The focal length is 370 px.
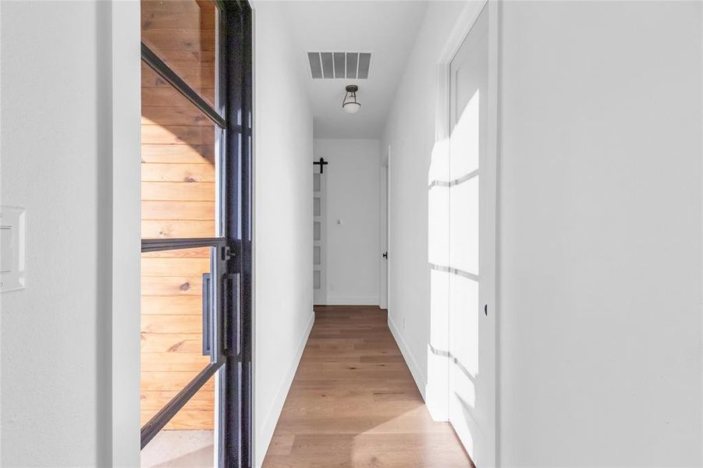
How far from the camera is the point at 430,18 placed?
7.69ft

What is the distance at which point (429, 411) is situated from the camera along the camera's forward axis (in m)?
2.26

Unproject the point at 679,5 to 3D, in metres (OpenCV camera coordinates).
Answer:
(0.54, -0.38, 0.61)

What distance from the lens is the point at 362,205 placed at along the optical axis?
5637mm

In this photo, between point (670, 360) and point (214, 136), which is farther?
point (214, 136)

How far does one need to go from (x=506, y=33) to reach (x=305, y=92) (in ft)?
9.13

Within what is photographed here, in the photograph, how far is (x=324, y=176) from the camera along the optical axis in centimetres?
562

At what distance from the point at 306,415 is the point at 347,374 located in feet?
2.21

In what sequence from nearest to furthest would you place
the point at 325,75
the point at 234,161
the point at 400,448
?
the point at 234,161 < the point at 400,448 < the point at 325,75

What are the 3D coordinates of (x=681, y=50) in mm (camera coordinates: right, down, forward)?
(546, -304, 608)

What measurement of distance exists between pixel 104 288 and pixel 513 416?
46.5 inches

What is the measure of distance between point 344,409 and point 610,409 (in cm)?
180

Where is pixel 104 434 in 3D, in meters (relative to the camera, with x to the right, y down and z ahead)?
(-0.41, 0.34, 0.62)

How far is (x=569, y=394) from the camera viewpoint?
900 millimetres

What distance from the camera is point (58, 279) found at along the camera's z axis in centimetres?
53

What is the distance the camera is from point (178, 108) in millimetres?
1123

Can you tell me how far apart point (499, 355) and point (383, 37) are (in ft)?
7.98

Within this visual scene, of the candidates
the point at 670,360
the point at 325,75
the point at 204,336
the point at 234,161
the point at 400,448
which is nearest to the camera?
the point at 670,360

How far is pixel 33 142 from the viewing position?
1.61ft

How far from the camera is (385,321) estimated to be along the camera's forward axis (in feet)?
15.0

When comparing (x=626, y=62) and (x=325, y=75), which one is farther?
(x=325, y=75)

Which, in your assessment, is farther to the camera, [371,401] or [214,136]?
[371,401]

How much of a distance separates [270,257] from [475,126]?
1.25m
